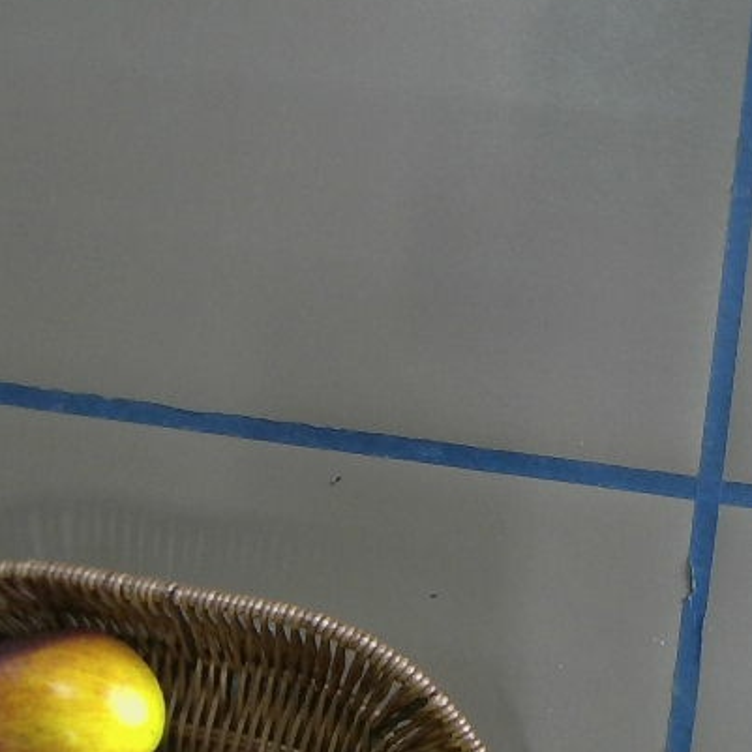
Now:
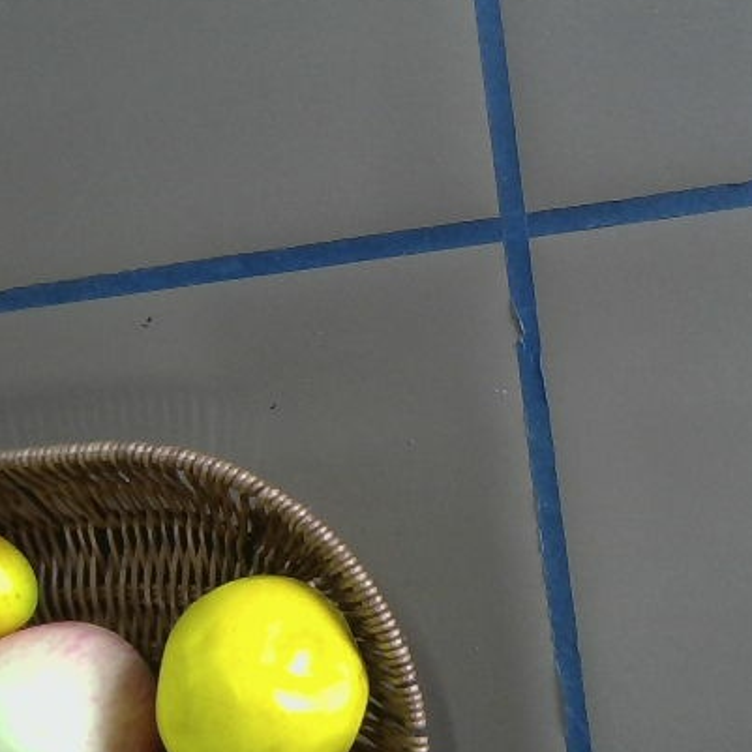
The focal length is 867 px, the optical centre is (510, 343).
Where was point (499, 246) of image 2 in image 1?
[690, 503]
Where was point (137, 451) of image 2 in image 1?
[314, 620]
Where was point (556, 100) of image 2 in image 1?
out of view
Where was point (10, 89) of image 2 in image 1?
[269, 228]
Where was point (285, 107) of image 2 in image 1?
[524, 320]
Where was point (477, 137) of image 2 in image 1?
[694, 398]
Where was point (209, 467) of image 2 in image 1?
[388, 659]
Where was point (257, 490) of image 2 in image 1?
[422, 688]
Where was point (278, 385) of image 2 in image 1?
[445, 575]
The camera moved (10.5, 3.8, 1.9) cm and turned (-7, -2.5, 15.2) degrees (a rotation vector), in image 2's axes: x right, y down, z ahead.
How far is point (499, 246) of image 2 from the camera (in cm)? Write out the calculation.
In image 1: (690, 503)
Lens distortion: small
With the camera's turn undone = (690, 503) rotated by (7, 2.5, -15.2) degrees = (749, 340)
Disparity in x = 749 - 499 = 250 px
Pixels from centre = 749 - 510 = 239 px
Depth = (focal length * move right - pixels from centre * move ahead) / disparity = (867 * 10.5 - 239 * 1.9) / 250 = (9103.5 - 454.1) / 250 = 8649.4 / 250 = 34.6 cm
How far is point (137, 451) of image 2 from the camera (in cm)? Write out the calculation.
In image 1: (314, 620)
Lens distortion: small
With the camera's turn undone = (314, 620) rotated by (7, 2.5, -15.2) degrees = (421, 541)
Disparity in x = 421 - 137 = 284 px
Pixels from centre = 421 - 510 = -89 px
Depth = (focal length * move right - pixels from centre * move ahead) / disparity = (867 * 10.5 - (-89) * 1.9) / 284 = (9103.5 - (-169.1)) / 284 = 9272.6 / 284 = 32.6 cm
